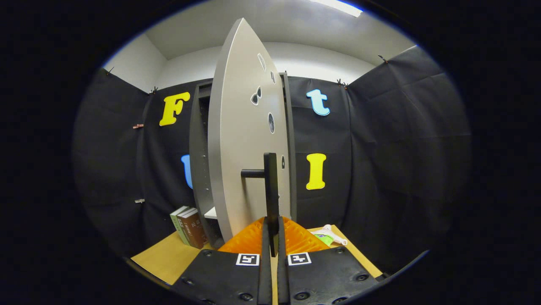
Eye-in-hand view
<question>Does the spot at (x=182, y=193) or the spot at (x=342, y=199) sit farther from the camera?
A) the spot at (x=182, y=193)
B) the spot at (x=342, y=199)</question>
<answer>B)</answer>
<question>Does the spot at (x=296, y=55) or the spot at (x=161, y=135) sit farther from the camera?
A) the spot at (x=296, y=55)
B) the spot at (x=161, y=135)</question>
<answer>A)</answer>
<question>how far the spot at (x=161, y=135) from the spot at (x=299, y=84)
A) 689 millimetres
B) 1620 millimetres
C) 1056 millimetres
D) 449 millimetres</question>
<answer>C)</answer>
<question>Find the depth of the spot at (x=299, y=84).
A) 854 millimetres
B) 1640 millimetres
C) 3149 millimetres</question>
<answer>A)</answer>
